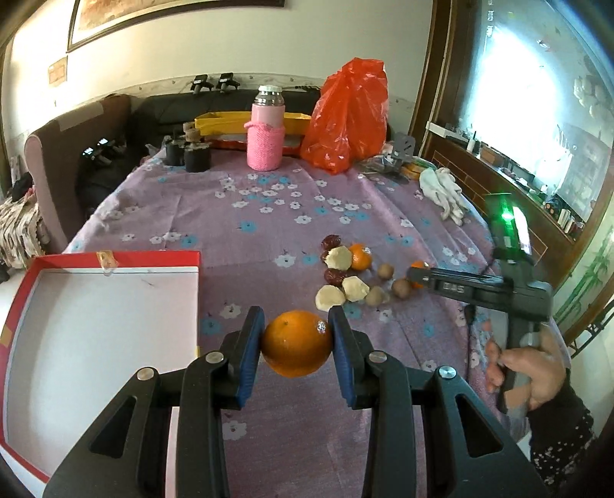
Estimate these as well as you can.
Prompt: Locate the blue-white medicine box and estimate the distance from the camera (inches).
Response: blue-white medicine box not visible

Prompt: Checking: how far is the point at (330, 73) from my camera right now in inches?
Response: 55.5

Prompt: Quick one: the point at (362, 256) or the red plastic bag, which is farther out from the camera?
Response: red plastic bag

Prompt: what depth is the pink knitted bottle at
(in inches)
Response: 16.9

